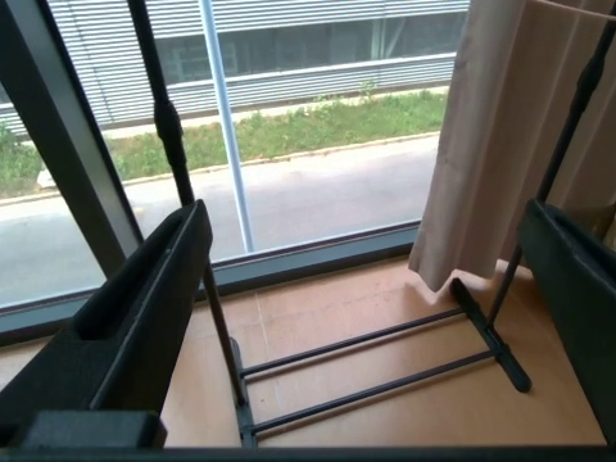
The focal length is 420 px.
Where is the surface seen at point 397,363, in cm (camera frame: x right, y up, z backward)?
(27.1, -40.0, -124.5)

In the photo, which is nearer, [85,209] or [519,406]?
[85,209]

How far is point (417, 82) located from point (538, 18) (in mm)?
406

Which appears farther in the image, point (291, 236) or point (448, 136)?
point (291, 236)

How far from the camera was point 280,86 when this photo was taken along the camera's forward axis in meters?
1.109

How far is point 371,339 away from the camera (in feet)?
4.274

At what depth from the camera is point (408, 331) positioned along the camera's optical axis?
132.9cm

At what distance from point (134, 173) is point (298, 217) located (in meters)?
0.527

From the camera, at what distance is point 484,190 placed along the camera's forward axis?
1.136m

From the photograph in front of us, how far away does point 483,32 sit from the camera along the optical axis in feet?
2.720

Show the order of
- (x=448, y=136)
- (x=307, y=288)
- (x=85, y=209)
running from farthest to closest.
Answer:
(x=307, y=288)
(x=448, y=136)
(x=85, y=209)

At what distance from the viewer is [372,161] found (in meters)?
1.356

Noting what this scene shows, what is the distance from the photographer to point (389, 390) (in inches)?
46.47

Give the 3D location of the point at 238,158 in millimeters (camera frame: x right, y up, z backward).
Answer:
(-200, 211, -1232)

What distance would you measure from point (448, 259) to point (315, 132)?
56.5 centimetres

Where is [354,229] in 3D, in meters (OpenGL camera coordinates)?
(0.177, 0.008, -1.550)

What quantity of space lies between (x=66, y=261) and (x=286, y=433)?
805 millimetres

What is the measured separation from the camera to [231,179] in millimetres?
1266

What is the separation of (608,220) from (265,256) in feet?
3.789

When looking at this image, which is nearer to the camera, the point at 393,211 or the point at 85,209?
the point at 85,209

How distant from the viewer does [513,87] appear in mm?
920

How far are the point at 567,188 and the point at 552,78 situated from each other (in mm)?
388

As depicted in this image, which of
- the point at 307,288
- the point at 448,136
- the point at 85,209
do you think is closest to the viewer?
the point at 85,209
